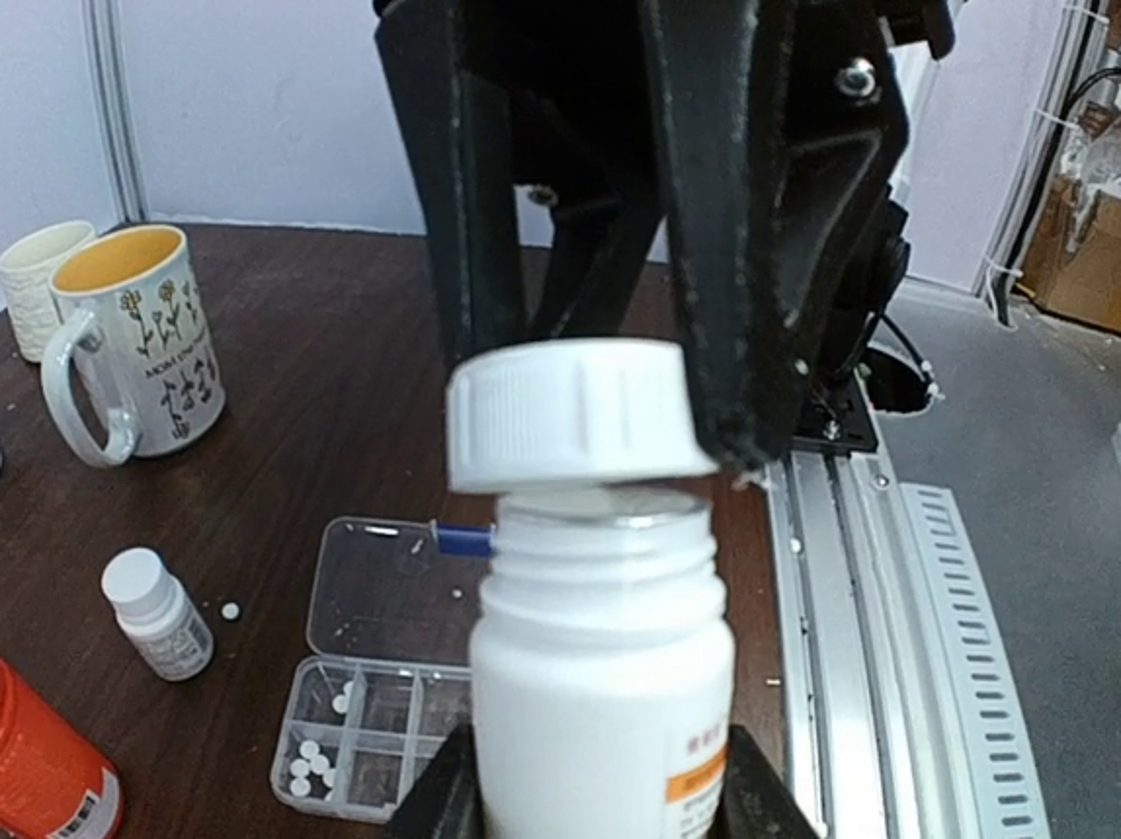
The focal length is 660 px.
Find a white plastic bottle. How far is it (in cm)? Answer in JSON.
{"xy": [159, 619], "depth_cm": 21.9}
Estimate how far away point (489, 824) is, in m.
0.071
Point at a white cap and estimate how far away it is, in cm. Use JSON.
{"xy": [594, 410], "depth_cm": 5.9}
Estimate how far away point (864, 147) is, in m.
0.091
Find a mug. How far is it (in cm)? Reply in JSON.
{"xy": [133, 332], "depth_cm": 29.0}
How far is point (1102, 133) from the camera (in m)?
0.495
